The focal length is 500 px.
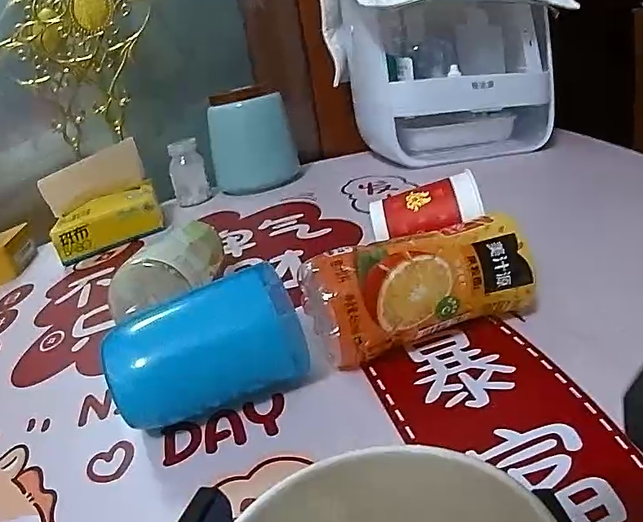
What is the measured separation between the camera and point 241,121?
607 millimetres

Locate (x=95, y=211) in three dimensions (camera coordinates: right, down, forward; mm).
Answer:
(-265, -68, 553)

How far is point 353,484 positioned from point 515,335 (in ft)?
0.69

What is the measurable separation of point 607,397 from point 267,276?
7.29 inches

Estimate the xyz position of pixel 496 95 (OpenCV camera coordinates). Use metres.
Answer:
(0.211, -0.217, 0.584)

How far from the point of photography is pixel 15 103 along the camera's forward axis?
2.126 ft

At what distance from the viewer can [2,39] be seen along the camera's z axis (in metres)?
0.60

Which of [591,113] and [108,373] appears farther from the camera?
[591,113]

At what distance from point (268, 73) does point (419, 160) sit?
285 millimetres

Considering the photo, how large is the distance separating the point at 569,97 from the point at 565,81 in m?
0.07

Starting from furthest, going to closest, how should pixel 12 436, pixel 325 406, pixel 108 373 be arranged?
pixel 12 436, pixel 325 406, pixel 108 373

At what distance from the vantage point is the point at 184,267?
32.2 centimetres

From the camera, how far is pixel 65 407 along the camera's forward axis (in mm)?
290

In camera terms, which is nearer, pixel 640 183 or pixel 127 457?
pixel 127 457

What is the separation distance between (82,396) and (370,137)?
0.50 metres

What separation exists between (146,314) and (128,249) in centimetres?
33.1

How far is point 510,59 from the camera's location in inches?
23.92

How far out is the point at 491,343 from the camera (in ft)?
0.90

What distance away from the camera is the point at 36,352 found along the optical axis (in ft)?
1.22

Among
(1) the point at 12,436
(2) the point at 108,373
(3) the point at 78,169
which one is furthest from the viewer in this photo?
(3) the point at 78,169

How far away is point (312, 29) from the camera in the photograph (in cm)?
69.4

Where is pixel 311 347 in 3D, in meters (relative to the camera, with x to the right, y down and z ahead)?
(-0.006, 0.052, 0.297)

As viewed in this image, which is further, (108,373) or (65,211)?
(65,211)
